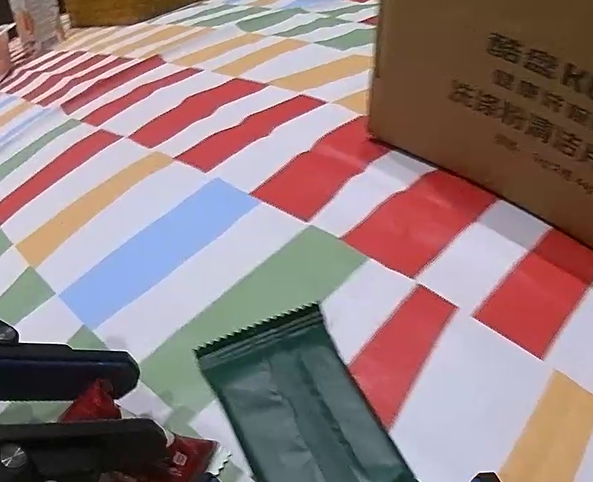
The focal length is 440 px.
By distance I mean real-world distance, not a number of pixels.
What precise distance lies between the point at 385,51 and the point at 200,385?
19.9 cm

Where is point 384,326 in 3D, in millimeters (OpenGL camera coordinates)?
(36, -35, -179)

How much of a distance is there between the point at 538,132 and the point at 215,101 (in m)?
0.239

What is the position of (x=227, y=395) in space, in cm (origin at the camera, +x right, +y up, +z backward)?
(-2.6, -5.4, -15.2)

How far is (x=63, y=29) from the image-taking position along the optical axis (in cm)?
62.5

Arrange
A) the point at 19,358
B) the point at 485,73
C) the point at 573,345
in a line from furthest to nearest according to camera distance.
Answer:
the point at 485,73
the point at 573,345
the point at 19,358

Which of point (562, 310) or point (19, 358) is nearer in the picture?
point (19, 358)

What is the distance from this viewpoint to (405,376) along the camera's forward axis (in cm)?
16.1

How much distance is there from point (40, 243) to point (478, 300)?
0.793 ft

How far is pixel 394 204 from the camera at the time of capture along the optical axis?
0.774 ft

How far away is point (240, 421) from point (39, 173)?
0.263 meters

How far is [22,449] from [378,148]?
0.821 feet

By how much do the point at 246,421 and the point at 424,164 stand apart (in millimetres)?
189

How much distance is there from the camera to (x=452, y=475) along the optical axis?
0.131m

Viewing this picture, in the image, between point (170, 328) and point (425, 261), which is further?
point (425, 261)

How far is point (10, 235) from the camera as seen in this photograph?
0.812ft

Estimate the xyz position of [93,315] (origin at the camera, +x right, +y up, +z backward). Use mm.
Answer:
(-96, -30, -193)

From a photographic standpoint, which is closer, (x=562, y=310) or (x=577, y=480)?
(x=577, y=480)

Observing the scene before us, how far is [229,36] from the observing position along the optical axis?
1.579 ft

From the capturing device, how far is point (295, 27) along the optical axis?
0.494m

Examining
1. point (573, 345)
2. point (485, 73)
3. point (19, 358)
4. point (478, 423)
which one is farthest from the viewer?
point (485, 73)

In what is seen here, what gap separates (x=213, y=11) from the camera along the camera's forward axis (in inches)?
23.56

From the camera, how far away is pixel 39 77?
493 millimetres
